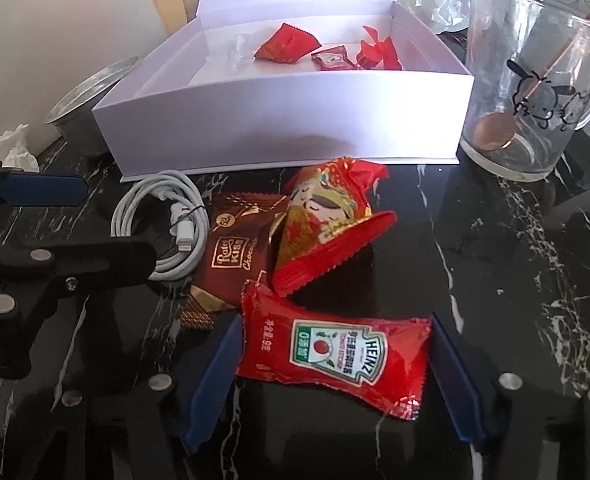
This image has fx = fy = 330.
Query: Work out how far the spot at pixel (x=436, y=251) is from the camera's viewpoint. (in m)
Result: about 0.143 m
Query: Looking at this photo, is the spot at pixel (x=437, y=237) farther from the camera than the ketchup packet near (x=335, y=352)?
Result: yes
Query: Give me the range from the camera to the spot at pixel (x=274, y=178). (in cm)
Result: about 18.6 cm
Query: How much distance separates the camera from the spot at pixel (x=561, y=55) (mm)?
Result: about 90 mm
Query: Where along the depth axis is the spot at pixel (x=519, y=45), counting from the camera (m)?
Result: about 0.103 m
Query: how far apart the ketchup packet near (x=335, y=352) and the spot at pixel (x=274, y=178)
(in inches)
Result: about 4.4 in
